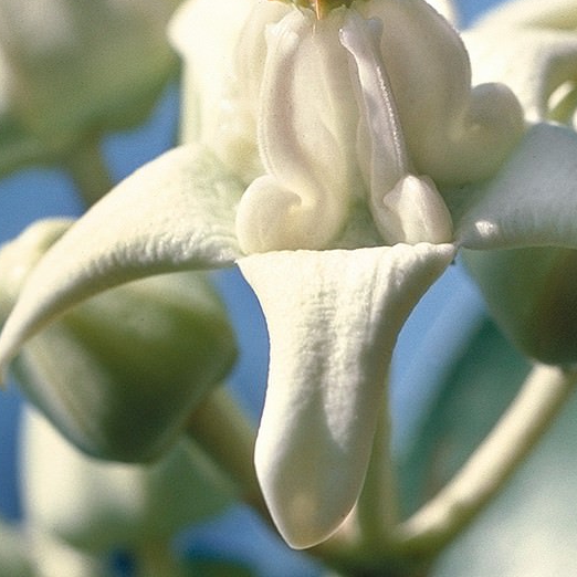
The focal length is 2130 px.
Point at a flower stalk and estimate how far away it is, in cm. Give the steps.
Location: (491, 462)
Edges: (411, 555), (570, 371)
Size in pixels = sqrt((570 - 411)**2 + (555 - 371)**2) = 243 px
Actual size ~ 1.4 cm
Distance = focal length * actual size / size in pixels = 2130 * 1.4 / 243 = 12.3 cm
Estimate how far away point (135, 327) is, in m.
0.11
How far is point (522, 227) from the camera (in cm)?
10.1
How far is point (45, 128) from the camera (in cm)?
12.9
